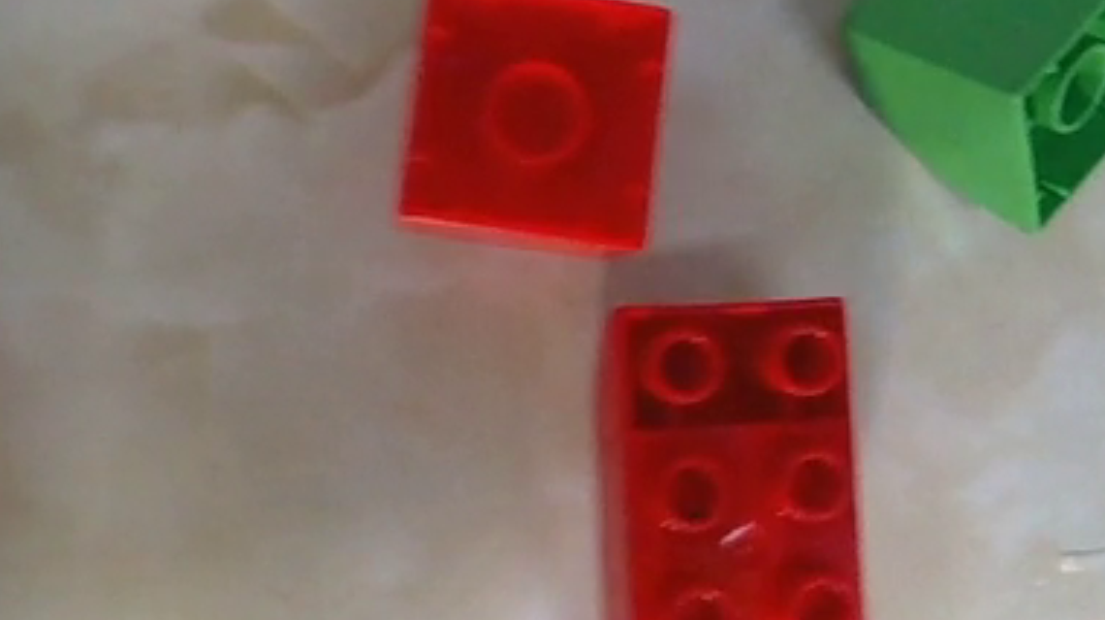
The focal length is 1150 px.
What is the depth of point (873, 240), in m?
0.173
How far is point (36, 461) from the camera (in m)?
0.155
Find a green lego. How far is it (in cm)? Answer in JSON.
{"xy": [1007, 53], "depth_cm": 14.8}
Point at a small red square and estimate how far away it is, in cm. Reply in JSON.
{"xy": [533, 126], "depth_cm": 14.6}
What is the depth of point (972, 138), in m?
0.159
